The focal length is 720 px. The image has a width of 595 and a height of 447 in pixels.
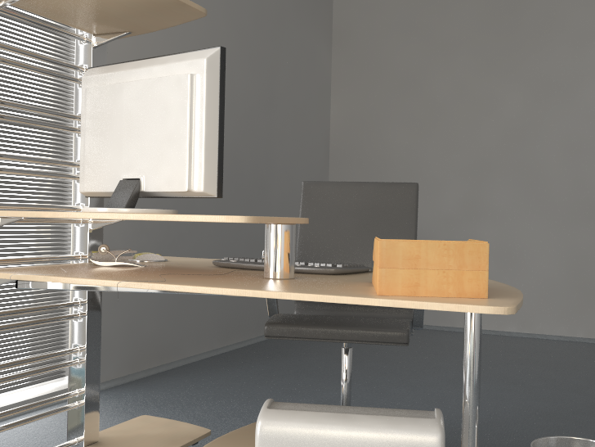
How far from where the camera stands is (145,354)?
4052 millimetres

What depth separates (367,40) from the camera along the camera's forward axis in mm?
6279

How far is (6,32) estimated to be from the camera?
3196 mm

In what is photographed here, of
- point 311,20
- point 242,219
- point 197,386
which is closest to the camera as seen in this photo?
point 242,219

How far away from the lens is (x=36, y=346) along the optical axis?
3.40m

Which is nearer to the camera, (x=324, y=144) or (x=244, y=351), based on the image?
(x=244, y=351)

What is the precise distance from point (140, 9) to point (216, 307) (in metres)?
2.93

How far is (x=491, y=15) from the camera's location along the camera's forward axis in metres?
5.84

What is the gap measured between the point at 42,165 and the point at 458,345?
3189 mm

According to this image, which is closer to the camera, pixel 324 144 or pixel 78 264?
pixel 78 264

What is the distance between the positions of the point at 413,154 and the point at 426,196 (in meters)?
0.37

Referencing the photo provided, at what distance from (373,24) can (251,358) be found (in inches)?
126

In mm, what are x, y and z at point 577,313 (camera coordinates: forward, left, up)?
(5549, -2162, -698)

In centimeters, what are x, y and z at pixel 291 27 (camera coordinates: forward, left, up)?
(565, 5, 152)

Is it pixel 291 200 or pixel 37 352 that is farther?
pixel 291 200

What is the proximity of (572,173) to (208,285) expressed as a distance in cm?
460

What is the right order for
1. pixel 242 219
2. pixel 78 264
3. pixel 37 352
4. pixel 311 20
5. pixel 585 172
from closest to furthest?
1. pixel 242 219
2. pixel 78 264
3. pixel 37 352
4. pixel 585 172
5. pixel 311 20

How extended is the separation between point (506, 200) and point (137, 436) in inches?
161

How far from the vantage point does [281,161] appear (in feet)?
18.2

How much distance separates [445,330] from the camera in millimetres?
5949

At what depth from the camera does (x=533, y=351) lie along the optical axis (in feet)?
16.5

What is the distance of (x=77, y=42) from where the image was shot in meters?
2.36

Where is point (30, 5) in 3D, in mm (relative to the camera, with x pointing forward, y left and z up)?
(2023, 737, 602)
